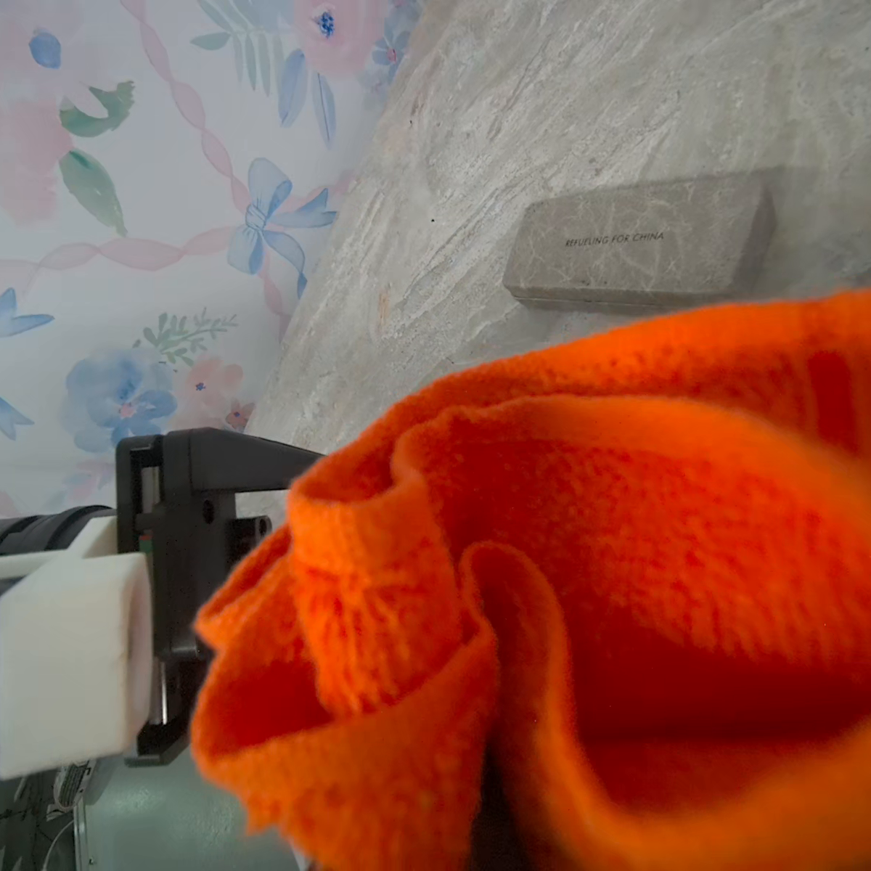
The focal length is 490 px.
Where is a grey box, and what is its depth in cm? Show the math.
Position in the image: (647, 246)
Opposite edges: (507, 265), (772, 232)
Size in pixels = sqrt((772 - 507)^2 + (265 - 232)^2) = 267 px
True size: about 16.5 cm
Distance from the camera = focal length * true size / size in pixels = 490 * 16.5 / 267 = 30.3 cm
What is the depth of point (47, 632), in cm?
8.5
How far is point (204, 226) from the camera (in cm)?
64.2
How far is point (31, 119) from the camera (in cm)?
51.3
